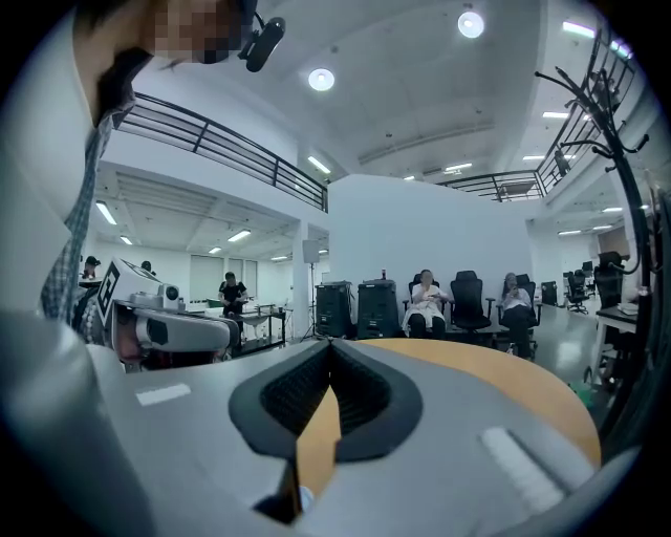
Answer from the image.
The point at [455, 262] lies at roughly 202.8 centimetres from the camera.
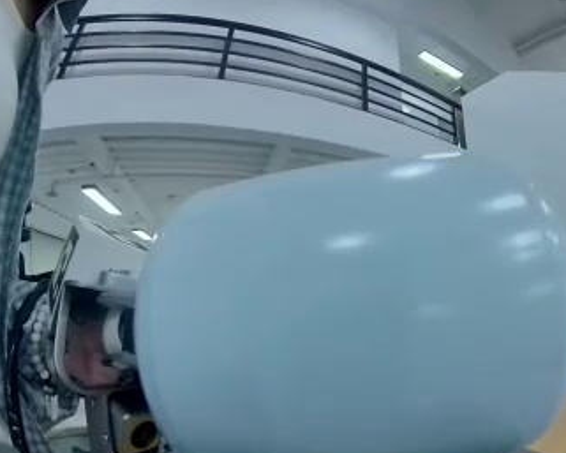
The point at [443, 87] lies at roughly 436.0 centimetres from the camera.
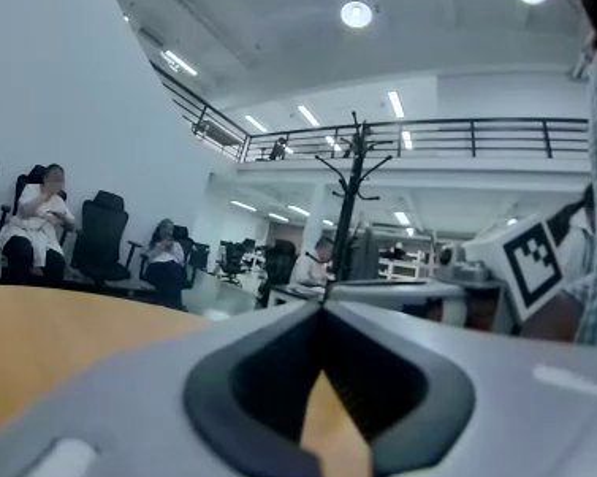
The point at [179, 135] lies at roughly 249.7 centimetres from the camera.
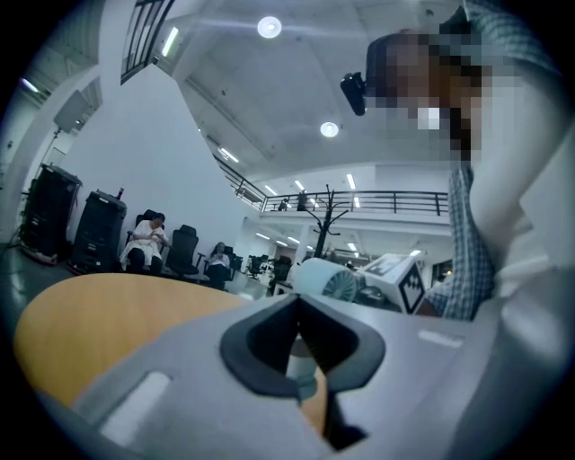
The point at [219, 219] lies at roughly 260.4 centimetres from the camera.
